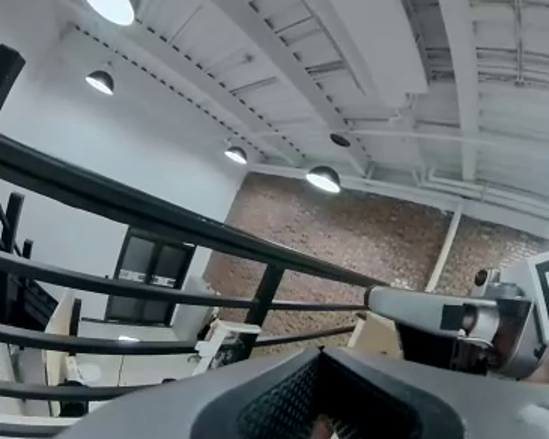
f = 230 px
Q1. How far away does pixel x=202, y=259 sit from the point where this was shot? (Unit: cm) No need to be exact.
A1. 686 centimeters

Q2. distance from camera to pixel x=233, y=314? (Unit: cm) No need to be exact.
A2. 534 centimeters

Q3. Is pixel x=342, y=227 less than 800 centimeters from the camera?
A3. yes

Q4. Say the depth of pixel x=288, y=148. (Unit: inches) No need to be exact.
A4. 210 inches

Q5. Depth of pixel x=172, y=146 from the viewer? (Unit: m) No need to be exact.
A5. 5.39 meters

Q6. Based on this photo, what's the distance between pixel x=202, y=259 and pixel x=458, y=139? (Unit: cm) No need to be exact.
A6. 679 centimeters

